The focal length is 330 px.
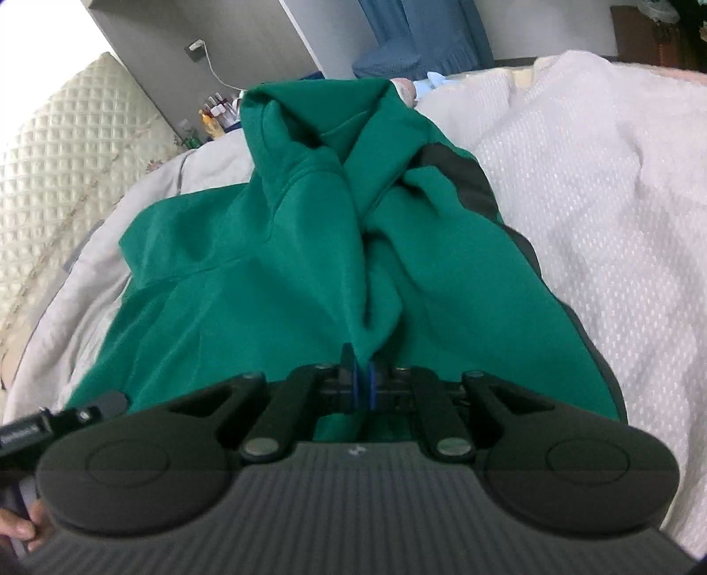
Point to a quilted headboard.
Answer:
[53, 146]

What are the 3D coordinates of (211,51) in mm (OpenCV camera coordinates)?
(-669, -1018, 1154)

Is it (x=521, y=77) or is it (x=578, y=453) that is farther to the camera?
(x=521, y=77)

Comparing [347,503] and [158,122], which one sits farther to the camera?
[158,122]

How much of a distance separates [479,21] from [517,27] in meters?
0.264

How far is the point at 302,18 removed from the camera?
40.39 inches

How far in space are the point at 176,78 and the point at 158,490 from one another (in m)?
1.569

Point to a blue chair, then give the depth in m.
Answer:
[397, 48], 1.213 m

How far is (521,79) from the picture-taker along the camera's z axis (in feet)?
1.119

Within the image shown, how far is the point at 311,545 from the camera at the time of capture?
35mm

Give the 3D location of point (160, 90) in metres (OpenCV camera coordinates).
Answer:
(-0.829, -0.769, 1.048)

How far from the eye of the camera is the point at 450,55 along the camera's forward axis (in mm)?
1021

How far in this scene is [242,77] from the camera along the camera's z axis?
1.257 meters

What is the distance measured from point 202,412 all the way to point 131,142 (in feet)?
4.367

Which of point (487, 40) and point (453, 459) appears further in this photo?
point (487, 40)

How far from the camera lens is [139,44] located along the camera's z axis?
2.960 feet

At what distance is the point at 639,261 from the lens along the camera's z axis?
0.140 m

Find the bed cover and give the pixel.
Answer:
(596, 199)

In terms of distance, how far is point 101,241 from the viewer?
537 millimetres

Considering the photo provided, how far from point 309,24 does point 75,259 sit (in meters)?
1.200
